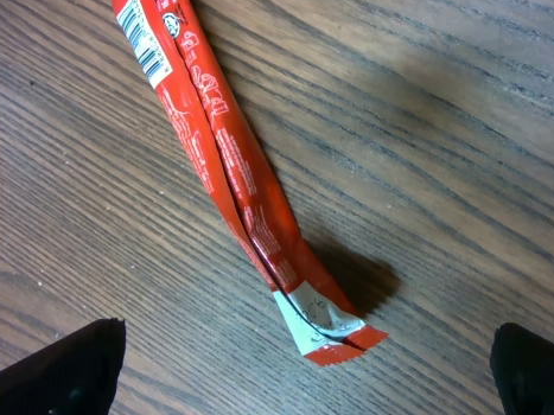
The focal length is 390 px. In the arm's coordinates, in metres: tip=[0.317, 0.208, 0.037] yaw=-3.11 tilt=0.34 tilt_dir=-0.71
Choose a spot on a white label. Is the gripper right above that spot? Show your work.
White label: at (319, 324)
Where the gripper would land: (334, 289)
Error right in the picture ≈ -0.003 m
Error up in the picture ≈ -0.009 m
Picture right, in the arm's axes = (cos(yaw), sin(yaw)) = (cos(-3.11), sin(-3.11)) = (-1.000, -0.032)
Picture up, in the arm's axes = (-sin(yaw), cos(yaw)) = (0.032, -1.000)
Move = error right * picture right + error up * picture up = -0.003 * (-1.000, -0.032) + (-0.009) * (0.032, -1.000) = (0.003, 0.009) m
Goal = tip + move = (0.317, 0.208) + (0.003, 0.009) = (0.320, 0.217) m
Distance to move = sqrt(0.003^2 + 0.009^2) = 0.009 m
Lined up (within 0.02 m)? 0.009 < 0.02, so yes
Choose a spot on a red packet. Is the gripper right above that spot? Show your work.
Red packet: at (155, 17)
Where the gripper would land: (334, 289)
Error right in the picture ≈ -0.063 m
Error up in the picture ≈ 0.087 m
Picture right, in the arm's axes = (cos(yaw), sin(yaw)) = (cos(-3.11), sin(-3.11)) = (-1.000, -0.032)
Picture up, in the arm's axes = (-sin(yaw), cos(yaw)) = (0.032, -1.000)
Move = error right * picture right + error up * picture up = -0.063 * (-1.000, -0.032) + 0.087 * (0.032, -1.000) = (0.066, -0.085) m
Goal = tip + move = (0.317, 0.208) + (0.066, -0.085) = (0.383, 0.123) m
Distance to move = sqrt(0.066^2 + (-0.085)^2) = 0.108 m
Lined up (within 0.02 m)? 0.108 >= 0.02, so no
